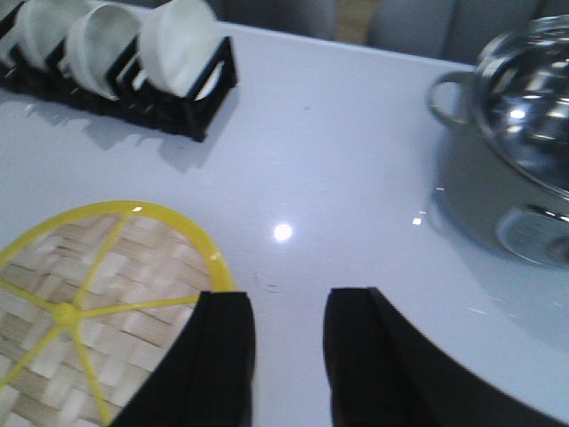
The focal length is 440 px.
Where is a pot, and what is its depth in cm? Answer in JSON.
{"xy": [504, 160], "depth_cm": 37.6}
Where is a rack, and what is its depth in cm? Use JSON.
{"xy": [148, 107], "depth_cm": 59.6}
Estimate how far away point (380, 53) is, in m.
0.653
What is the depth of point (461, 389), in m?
0.072
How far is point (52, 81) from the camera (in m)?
0.628
